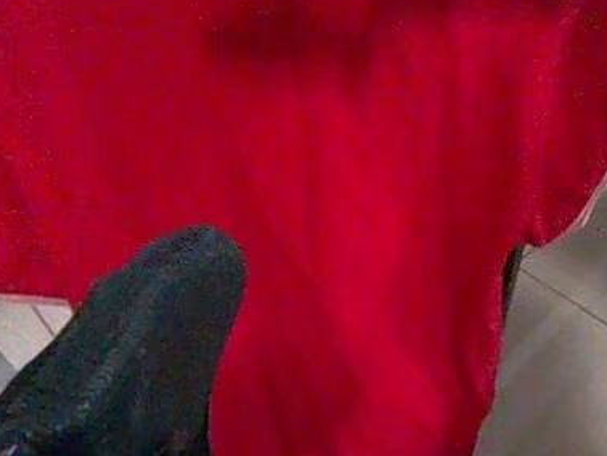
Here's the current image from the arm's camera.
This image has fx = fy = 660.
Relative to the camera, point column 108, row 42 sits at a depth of 0.347 meters.
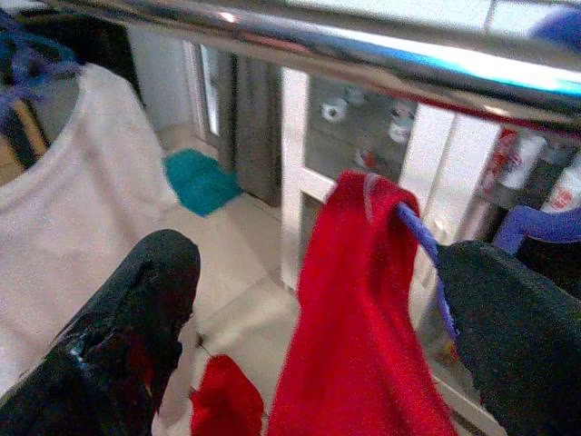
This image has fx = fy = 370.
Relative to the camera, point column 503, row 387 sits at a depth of 0.075 meters.
